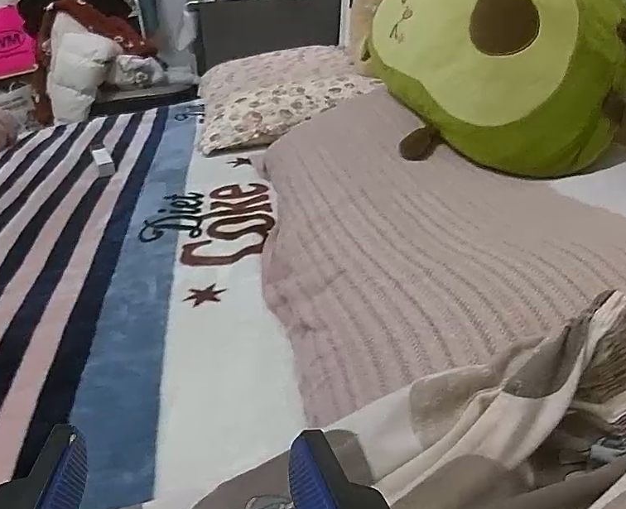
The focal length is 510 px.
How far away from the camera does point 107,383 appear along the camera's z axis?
36.2 cm

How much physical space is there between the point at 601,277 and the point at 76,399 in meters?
0.377

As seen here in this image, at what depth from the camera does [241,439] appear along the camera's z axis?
31.4cm

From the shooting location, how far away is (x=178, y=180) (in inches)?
30.05

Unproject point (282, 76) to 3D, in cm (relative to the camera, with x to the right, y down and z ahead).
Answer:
(-5.2, -40.0, 110.3)

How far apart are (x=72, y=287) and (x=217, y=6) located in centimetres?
112.8

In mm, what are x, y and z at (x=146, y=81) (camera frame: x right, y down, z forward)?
(-620, -698, 1861)

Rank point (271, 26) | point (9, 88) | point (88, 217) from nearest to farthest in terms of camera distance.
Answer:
point (88, 217) → point (271, 26) → point (9, 88)

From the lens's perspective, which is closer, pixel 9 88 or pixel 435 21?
pixel 435 21

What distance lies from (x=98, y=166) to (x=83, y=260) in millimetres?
332

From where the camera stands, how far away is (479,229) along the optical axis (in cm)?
38.8

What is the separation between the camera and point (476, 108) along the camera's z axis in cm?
50.2

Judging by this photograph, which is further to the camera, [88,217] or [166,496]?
[88,217]

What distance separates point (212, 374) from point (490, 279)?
0.697ft

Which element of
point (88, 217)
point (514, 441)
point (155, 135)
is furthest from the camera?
point (155, 135)

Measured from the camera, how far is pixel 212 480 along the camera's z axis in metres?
0.283

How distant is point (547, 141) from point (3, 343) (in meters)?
0.554

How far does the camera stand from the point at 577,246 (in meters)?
0.321

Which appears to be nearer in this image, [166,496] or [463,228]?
[166,496]

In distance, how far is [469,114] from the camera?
0.510 meters

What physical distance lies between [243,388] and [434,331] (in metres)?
0.152

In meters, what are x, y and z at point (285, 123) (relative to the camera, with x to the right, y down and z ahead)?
(-0.041, -0.226, 0.867)

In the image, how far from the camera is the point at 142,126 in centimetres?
110.8
